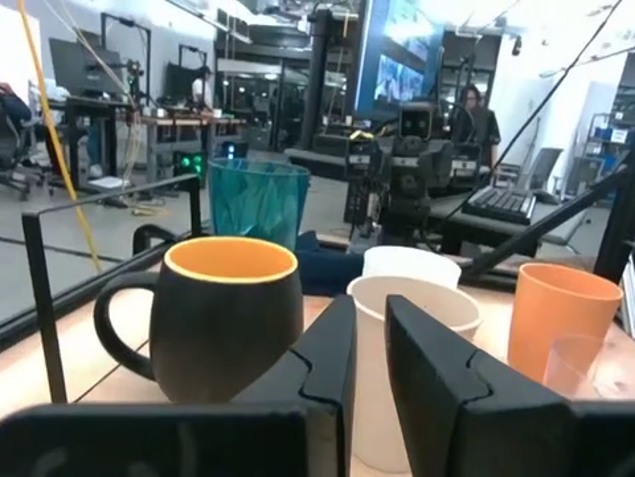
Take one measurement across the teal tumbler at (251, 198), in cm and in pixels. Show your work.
Actual span ≈ 8.3 cm
Opposite edges: (209, 190), (303, 209)
Apparent span = √((303 - 209)² + (209 - 190)²) = 96 px
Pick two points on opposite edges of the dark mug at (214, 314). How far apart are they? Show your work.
Actual span ≈ 13.6 cm
Opposite edges: (124, 365), (296, 269)
Apparent span = √((296 - 124)² + (365 - 269)²) = 197 px
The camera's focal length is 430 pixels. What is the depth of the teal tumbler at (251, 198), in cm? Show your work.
Distance = focal length · actual span / apparent span = 430 · 8.3 / 96 = 37.2 cm
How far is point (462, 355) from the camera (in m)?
0.072
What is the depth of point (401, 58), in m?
1.360
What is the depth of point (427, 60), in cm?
156.4
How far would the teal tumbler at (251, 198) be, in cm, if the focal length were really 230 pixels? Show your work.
Distance = focal length · actual span / apparent span = 230 · 8.3 / 96 = 19.9 cm
